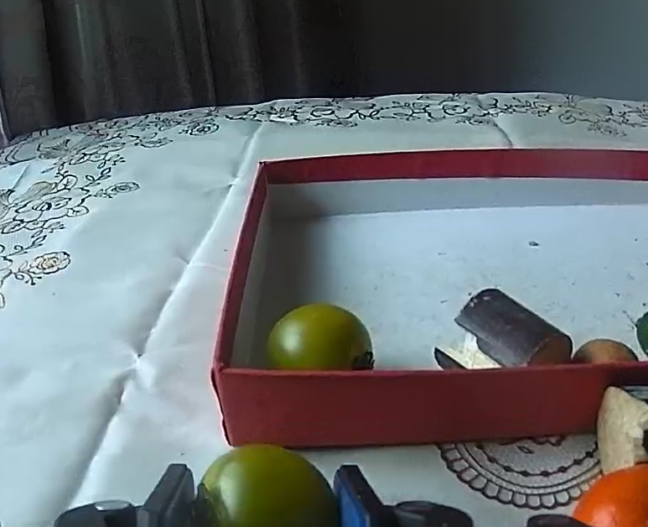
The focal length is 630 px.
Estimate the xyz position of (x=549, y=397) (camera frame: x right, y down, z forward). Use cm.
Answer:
(7.2, 4.0, 18.5)

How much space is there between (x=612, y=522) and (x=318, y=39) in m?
1.262

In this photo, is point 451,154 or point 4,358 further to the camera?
point 451,154

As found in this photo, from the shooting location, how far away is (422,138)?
48.3 centimetres

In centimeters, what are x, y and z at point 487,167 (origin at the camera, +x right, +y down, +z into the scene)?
(9.4, -5.6, 35.0)

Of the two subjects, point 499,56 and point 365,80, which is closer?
point 499,56

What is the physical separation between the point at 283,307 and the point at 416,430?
101 mm

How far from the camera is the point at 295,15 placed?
3.780 ft

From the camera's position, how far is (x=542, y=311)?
10.34 inches

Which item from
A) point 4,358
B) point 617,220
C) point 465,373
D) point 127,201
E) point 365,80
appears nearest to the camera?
point 465,373

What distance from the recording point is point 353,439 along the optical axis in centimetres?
19.7

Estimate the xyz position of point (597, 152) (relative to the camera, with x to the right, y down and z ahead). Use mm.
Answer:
(164, -69, 347)

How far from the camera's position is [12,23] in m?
0.613

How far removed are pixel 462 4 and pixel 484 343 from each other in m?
1.140

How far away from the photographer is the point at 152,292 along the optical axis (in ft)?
0.981

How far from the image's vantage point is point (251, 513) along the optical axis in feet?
0.416

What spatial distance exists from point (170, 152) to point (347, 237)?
22.2 cm

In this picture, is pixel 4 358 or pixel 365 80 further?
pixel 365 80

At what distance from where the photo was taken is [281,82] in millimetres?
1197

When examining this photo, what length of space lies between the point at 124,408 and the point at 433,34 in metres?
1.177

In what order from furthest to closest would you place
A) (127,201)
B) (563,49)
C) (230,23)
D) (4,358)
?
(563,49)
(230,23)
(127,201)
(4,358)

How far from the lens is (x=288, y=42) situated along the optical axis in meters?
1.170

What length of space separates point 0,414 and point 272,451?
14.6 centimetres
